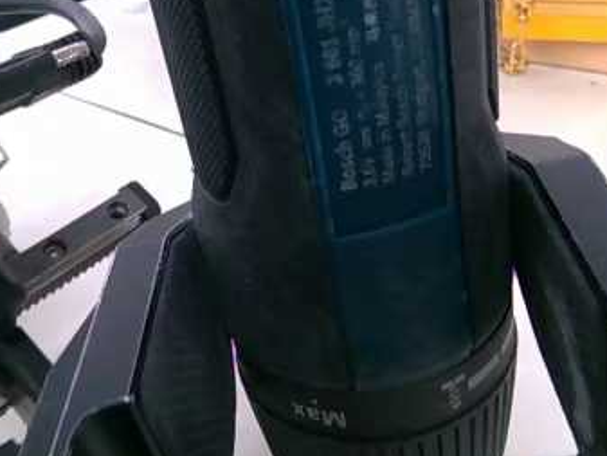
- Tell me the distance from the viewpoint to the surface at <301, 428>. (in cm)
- 9.0 centimetres
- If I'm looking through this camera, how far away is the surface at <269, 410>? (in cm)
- 9.2 centimetres
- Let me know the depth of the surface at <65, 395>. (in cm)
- 6.4 centimetres
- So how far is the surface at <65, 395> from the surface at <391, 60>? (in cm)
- 4.2 centimetres
